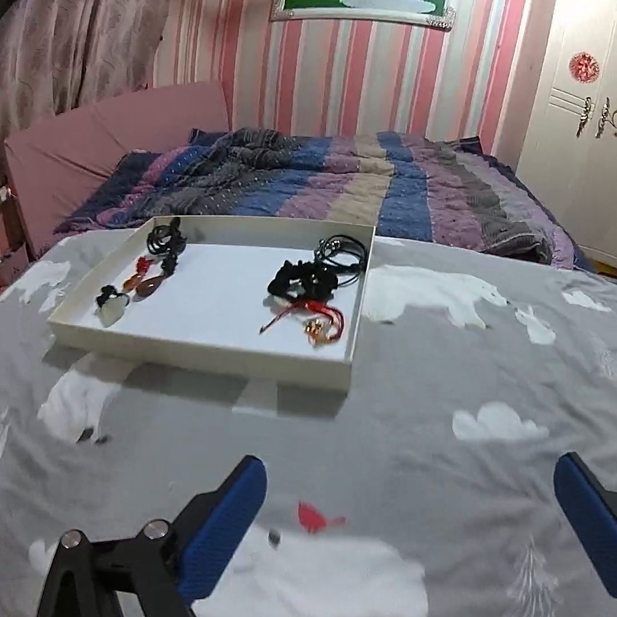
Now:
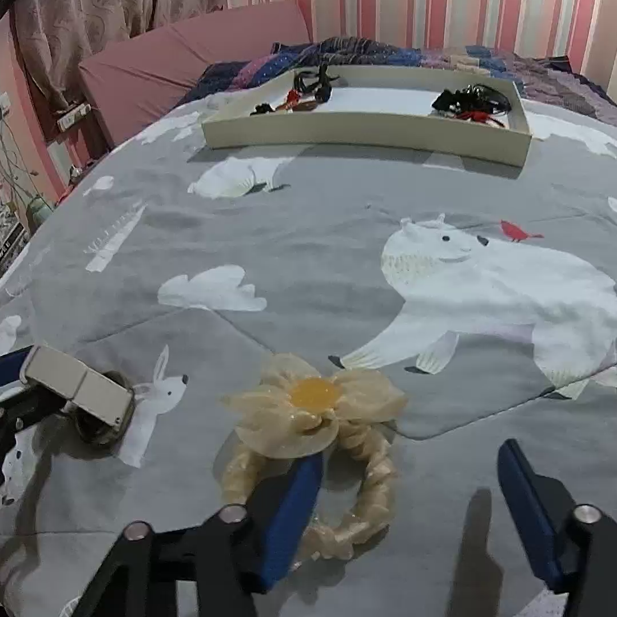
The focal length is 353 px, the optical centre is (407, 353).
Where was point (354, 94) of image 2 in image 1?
[204, 257]
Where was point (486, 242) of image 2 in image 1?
[277, 539]
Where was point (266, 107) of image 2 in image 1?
[110, 290]
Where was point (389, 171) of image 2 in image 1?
[197, 422]
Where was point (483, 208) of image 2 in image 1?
[283, 484]
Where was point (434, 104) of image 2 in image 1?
[273, 284]
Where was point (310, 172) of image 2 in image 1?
[129, 417]
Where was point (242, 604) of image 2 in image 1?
on the gripper
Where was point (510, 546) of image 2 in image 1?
out of view
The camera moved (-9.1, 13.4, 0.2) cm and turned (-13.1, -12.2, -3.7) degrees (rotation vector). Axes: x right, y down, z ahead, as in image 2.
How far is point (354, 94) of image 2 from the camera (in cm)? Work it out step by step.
Same point in image 1: (204, 257)
Lens distortion: too large to triangulate
Depth ≈ 38.5 cm
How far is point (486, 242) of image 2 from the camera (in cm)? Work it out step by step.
Same point in image 1: (277, 539)
Lens distortion: too large to triangulate
Depth ≈ 21.1 cm
